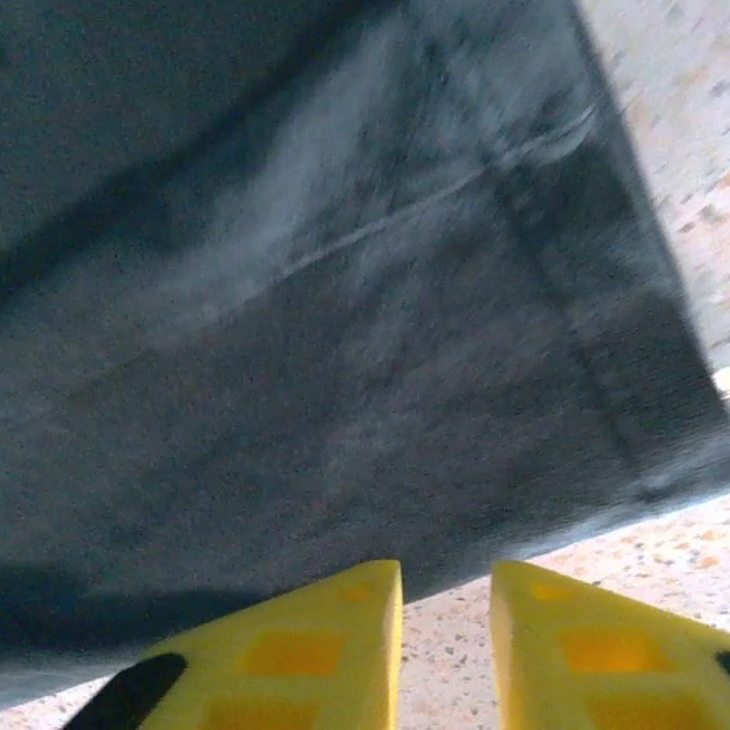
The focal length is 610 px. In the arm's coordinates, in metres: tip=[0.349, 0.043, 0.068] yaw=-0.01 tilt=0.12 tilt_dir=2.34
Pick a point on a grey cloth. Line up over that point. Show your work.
Grey cloth: at (375, 320)
Going straight down, the gripper lands at: (464, 423)
Error right in the picture: about -0.021 m
Error up in the picture: about 0.025 m
Picture right, in the arm's axes = (cos(yaw), sin(yaw)) = (cos(-0.01), sin(-0.01)) = (1.000, -0.010)
Picture up, in the arm's axes = (-sin(yaw), cos(yaw)) = (0.010, 1.000)
Move = error right * picture right + error up * picture up = -0.021 * (1.000, -0.010) + 0.025 * (0.010, 1.000) = (-0.021, 0.025) m
New position = tip + move = (0.349, 0.043) + (-0.021, 0.025) = (0.328, 0.068) m
Distance to move = sqrt((-0.021)^2 + 0.025^2) = 0.033 m
Lined up before moving (within 0.02 m)? 0.033 >= 0.02, so no
